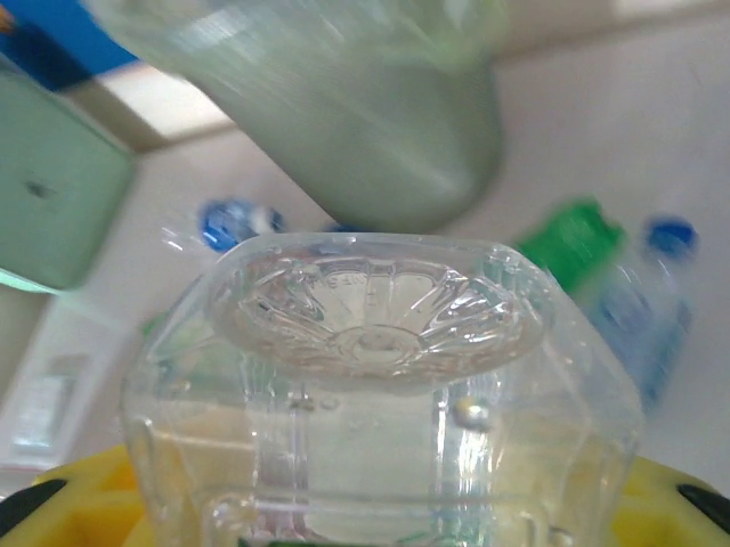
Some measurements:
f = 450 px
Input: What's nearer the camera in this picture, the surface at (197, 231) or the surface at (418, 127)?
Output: the surface at (418, 127)
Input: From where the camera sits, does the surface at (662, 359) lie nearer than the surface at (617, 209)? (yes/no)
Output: yes
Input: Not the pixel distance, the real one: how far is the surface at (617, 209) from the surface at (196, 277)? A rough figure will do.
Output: about 19 in
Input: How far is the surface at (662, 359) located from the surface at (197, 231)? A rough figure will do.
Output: about 22 in
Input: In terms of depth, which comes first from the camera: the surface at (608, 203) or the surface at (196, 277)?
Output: the surface at (608, 203)
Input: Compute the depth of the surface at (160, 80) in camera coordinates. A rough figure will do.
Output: about 26 in
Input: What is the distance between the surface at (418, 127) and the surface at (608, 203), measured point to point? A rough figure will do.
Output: about 8 in
